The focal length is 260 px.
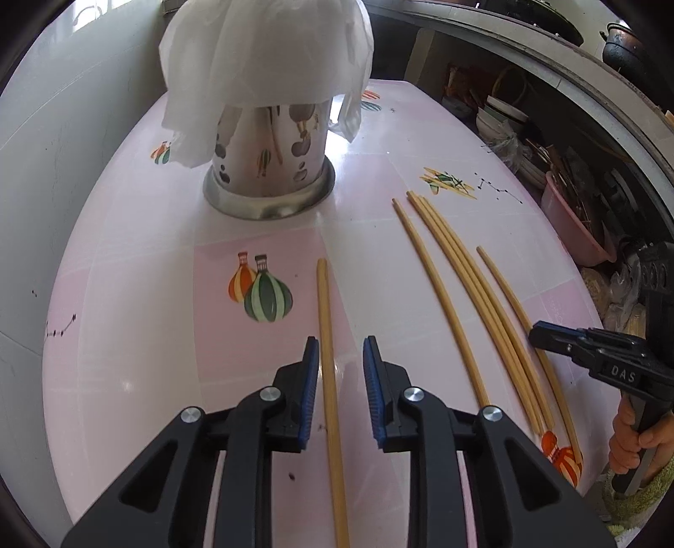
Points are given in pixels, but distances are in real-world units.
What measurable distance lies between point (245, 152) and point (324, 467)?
0.646 feet

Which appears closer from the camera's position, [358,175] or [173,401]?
[173,401]

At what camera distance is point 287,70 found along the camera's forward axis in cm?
9.1

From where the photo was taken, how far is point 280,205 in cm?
18.9

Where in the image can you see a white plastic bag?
(265,55)

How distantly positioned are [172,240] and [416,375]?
19.8 centimetres

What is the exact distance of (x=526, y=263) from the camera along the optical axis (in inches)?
8.55

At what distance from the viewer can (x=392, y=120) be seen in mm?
320

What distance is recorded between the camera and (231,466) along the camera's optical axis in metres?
0.047

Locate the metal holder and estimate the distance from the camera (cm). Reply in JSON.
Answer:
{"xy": [269, 168], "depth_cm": 16.3}

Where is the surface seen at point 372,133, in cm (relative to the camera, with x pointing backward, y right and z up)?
(-28.6, 4.4, 18.9)

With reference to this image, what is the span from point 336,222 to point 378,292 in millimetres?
66

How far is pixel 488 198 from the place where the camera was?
259 millimetres

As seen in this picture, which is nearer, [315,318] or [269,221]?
[315,318]

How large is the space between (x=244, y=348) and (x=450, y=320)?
0.137 m

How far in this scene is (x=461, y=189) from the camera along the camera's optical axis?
10.06 inches

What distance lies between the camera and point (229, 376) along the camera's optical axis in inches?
5.17

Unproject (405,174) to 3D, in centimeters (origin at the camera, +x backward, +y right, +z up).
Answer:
(-24.9, 7.1, 11.5)

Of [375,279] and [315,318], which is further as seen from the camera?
[375,279]
